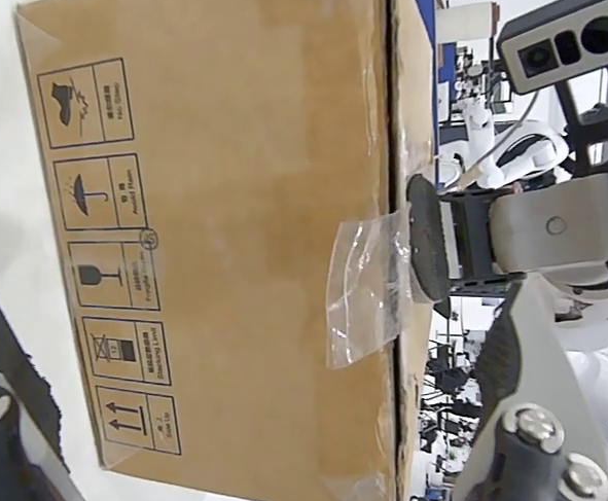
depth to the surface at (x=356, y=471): 21 cm
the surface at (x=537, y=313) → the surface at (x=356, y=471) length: 13 cm
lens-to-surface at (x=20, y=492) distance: 7 cm
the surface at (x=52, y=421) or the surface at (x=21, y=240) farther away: the surface at (x=21, y=240)
